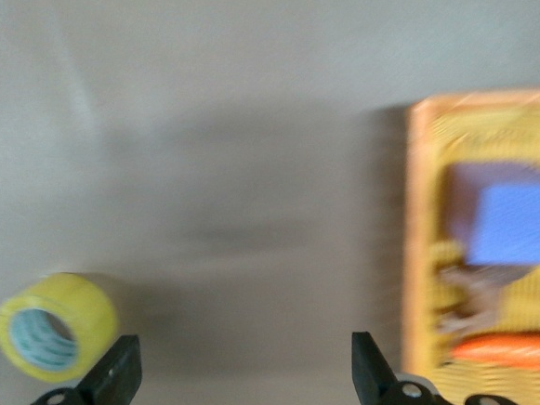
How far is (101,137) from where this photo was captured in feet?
1.15

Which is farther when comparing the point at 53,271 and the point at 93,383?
the point at 53,271

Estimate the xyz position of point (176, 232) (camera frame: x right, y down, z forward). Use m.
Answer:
(-0.096, 0.031, 0.367)

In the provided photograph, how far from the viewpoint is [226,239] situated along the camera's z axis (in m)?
0.36

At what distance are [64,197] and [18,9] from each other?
0.18m

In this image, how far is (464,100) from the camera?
229 mm

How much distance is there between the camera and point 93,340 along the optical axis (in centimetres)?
38.2

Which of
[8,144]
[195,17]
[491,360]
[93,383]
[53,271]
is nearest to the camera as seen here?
[93,383]

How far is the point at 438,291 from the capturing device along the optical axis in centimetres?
32.3

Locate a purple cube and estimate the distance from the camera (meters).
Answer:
(516, 223), 0.244 meters

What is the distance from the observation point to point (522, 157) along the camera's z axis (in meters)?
0.29

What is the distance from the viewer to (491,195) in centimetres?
23.9

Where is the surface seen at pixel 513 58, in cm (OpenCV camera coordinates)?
(19.0, -11.3, 27.9)

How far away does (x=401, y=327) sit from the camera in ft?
1.17

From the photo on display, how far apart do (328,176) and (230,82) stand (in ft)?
0.40

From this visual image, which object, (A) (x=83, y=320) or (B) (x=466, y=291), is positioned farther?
(A) (x=83, y=320)

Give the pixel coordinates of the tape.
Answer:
[57,328]

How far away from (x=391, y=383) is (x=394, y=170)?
0.23 meters

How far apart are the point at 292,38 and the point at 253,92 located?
0.06 meters
